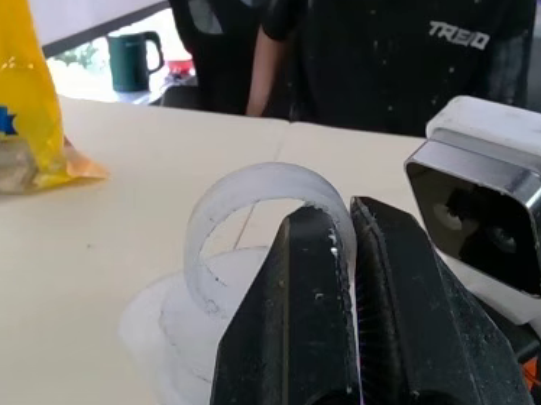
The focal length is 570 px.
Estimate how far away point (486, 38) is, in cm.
87.3
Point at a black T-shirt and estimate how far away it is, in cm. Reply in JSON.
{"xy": [411, 28], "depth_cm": 87.7}
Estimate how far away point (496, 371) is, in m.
0.06
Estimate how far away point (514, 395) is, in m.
0.06
